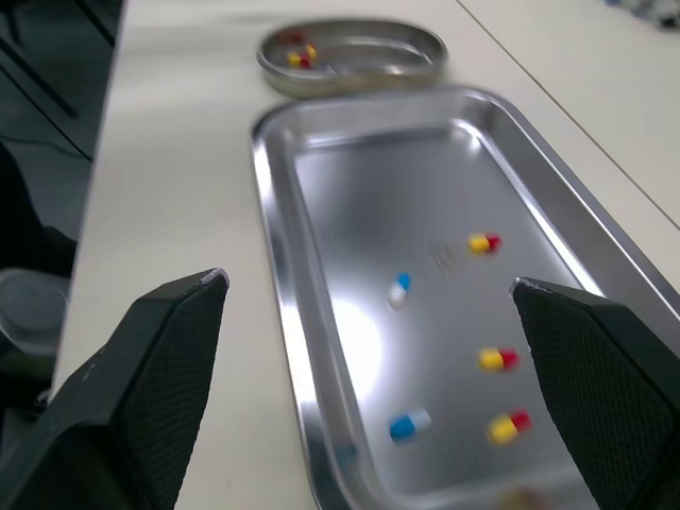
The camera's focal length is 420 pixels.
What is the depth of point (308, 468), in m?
0.165
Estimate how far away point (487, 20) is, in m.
0.475
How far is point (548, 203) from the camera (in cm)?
28.1
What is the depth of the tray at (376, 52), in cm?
39.7
